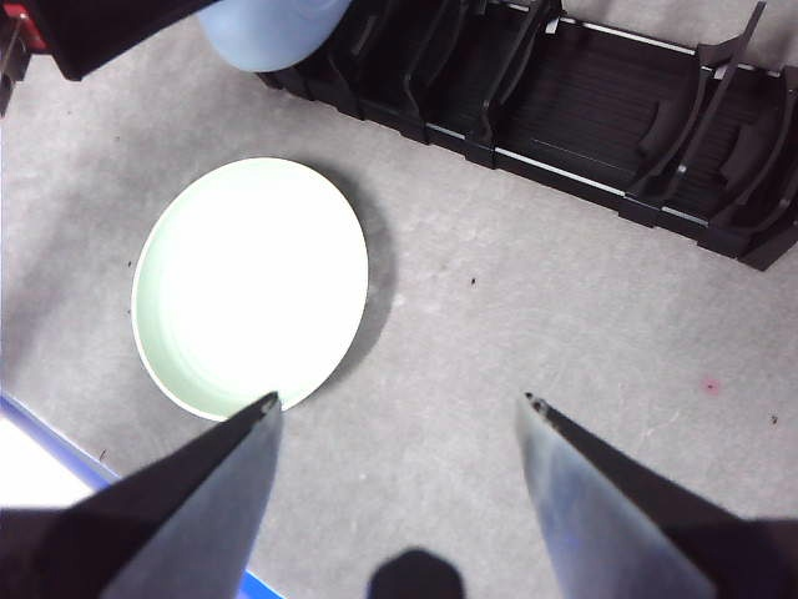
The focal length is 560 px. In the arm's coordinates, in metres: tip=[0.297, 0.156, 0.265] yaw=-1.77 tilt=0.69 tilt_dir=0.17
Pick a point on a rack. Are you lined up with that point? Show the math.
Rack: pixel (586, 100)
Going straight down, the gripper lands at: (515, 435)
Error right in the image ~ 0.058 m
Error up in the image ~ 0.222 m
Image right, in the arm's axes = (cos(yaw), sin(yaw)) = (cos(-1.77), sin(-1.77)) = (-0.198, -0.980)
Image up, in the arm's axes = (-sin(yaw), cos(yaw)) = (0.980, -0.198)
Move = error right * image right + error up * image up = 0.058 * (-0.198, -0.980) + 0.222 * (0.980, -0.198) = (0.206, -0.101) m
New position = tip + move = (0.297, 0.156) + (0.206, -0.101) = (0.503, 0.055) m
Length of the move = sqrt(0.206**2 + (-0.101)**2) = 0.229 m
Lined up (within 0.02 m)? 0.229 >= 0.02, so no
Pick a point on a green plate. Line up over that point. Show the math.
Green plate: pixel (248, 281)
Going straight down, the gripper lands at: (515, 435)
Error right in the image ~ -0.203 m
Error up in the image ~ 0.118 m
Image right, in the arm's axes = (cos(yaw), sin(yaw)) = (cos(-1.77), sin(-1.77)) = (-0.198, -0.980)
Image up, in the arm's axes = (-sin(yaw), cos(yaw)) = (0.980, -0.198)
Move = error right * image right + error up * image up = -0.203 * (-0.198, -0.980) + 0.118 * (0.980, -0.198) = (0.156, 0.176) m
New position = tip + move = (0.297, 0.156) + (0.156, 0.176) = (0.453, 0.332) m
Length of the move = sqrt(0.156**2 + 0.176**2) = 0.235 m
Lined up before moving (within 0.02 m)? 0.235 >= 0.02, so no
